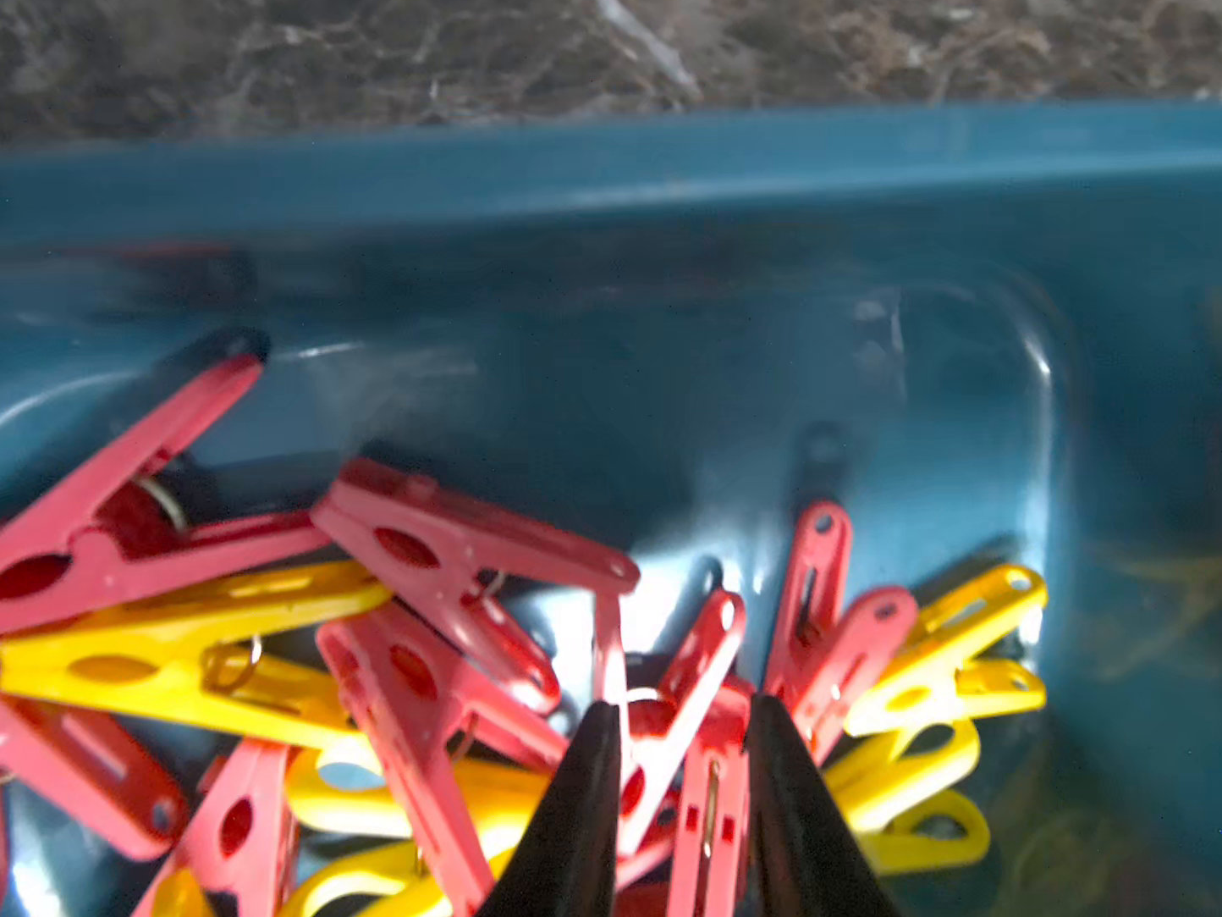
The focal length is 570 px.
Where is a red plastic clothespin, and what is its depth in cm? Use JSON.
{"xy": [236, 849], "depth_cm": 10.2}
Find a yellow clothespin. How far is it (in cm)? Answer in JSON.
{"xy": [936, 687], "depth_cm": 12.9}
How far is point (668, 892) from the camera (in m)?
0.12
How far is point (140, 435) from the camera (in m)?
0.09
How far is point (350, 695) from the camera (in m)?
0.10
